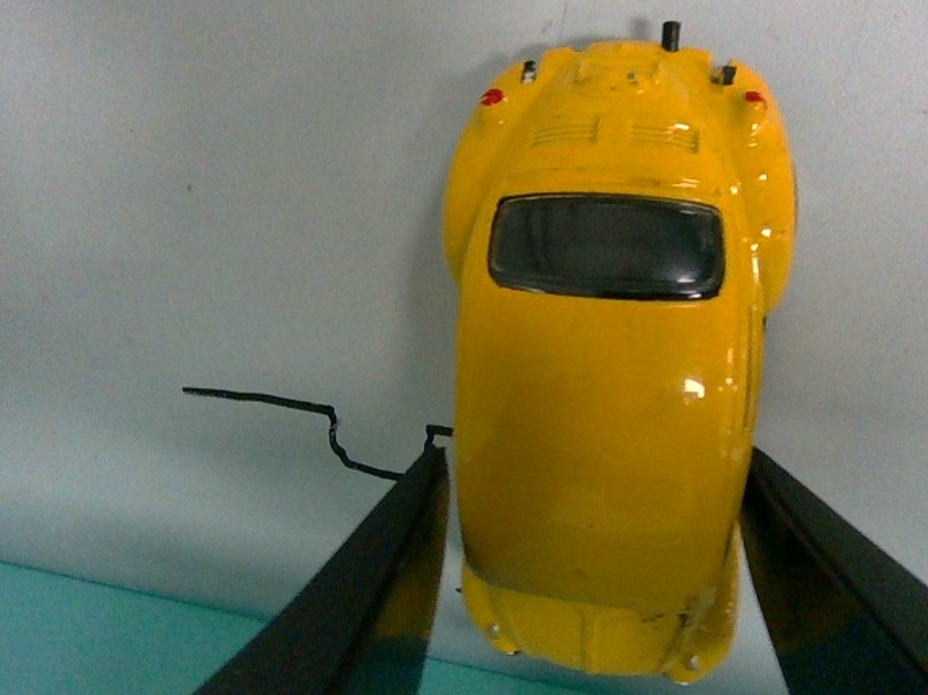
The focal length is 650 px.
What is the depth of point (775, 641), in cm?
8.4
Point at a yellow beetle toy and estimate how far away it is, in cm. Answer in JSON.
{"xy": [612, 371], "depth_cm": 7.4}
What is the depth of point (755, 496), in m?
0.09
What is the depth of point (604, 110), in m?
0.08
